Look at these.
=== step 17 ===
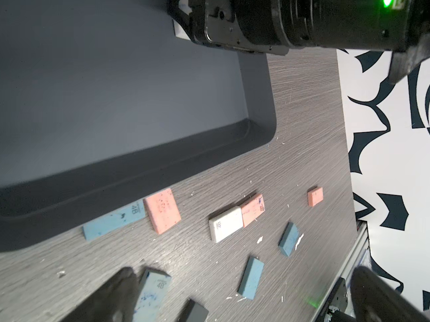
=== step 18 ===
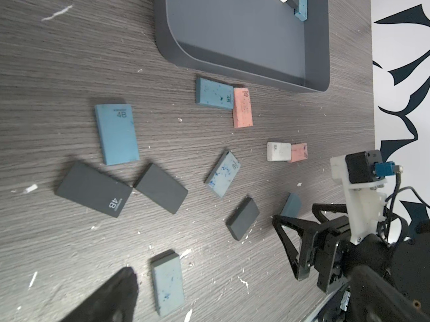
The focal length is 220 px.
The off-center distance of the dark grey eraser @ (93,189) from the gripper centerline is 4 inches left.
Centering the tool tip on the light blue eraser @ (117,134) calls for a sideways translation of 4 inches left.
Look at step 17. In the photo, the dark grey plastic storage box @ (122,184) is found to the left of the gripper.
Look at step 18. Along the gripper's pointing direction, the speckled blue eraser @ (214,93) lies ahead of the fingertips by 7 inches.
